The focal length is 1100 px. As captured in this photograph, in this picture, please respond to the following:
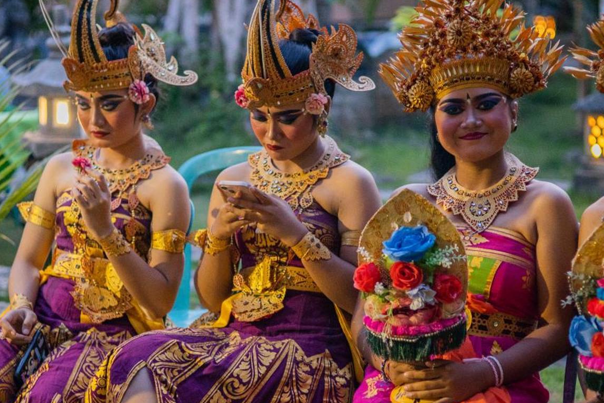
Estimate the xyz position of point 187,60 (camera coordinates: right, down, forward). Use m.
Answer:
(-1.46, -1.79, 14.15)

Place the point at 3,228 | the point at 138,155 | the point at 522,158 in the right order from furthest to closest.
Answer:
1. the point at 522,158
2. the point at 3,228
3. the point at 138,155

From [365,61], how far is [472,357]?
11654mm

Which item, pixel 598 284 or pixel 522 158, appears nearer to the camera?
pixel 598 284

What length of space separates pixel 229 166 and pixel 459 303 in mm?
1481

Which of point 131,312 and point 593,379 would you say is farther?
point 131,312

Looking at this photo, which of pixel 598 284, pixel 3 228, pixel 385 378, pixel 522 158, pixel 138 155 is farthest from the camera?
pixel 522 158

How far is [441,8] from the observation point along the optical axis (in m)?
3.14

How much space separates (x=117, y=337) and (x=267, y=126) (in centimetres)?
83

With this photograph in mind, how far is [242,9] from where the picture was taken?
42.7ft

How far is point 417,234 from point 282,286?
78cm

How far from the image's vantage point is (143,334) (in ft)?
10.9

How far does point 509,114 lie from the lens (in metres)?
3.11

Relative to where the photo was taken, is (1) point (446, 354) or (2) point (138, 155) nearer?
(1) point (446, 354)

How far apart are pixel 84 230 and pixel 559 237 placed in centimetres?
153

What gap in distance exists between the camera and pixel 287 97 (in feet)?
10.8

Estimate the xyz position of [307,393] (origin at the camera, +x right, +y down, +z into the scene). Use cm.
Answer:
(1, 55, 317)

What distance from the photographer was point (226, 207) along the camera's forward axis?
321 cm

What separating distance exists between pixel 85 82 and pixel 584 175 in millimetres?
7182

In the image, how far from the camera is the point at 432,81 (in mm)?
3150

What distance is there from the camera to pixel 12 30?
42.5 ft

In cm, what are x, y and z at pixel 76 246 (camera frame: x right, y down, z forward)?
(-74, 15, 363)

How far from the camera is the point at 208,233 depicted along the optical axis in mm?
3336
